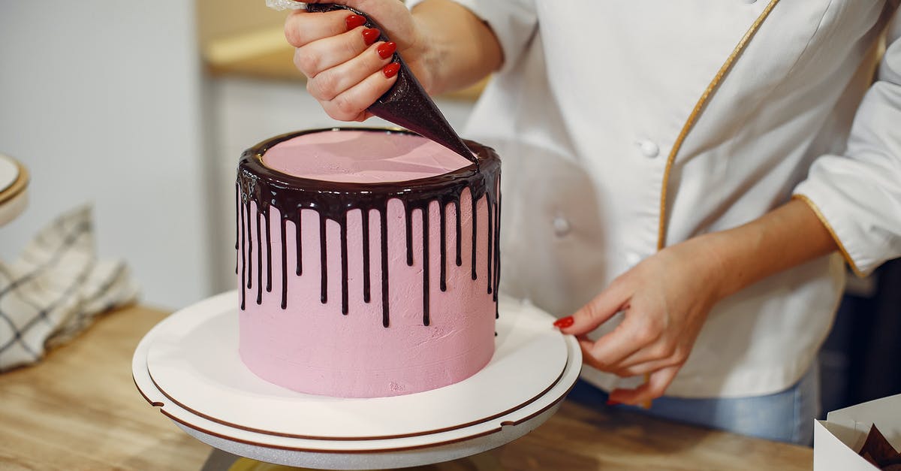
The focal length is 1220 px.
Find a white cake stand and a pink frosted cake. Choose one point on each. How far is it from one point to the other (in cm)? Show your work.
White cake stand: pixel (351, 425), depth ≈ 75.3 cm
Pink frosted cake: pixel (366, 261), depth ≈ 77.2 cm
Gap across the image ≈ 10.1 cm
Depth gap = 77.2 - 75.3 = 1.9 cm
Straight-line distance = √(gap across the image² + depth gap²) = √(10.1² + 1.9²) = 10.3 cm
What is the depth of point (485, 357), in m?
0.846
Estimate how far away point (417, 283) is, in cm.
78.7
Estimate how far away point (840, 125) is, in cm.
99.4
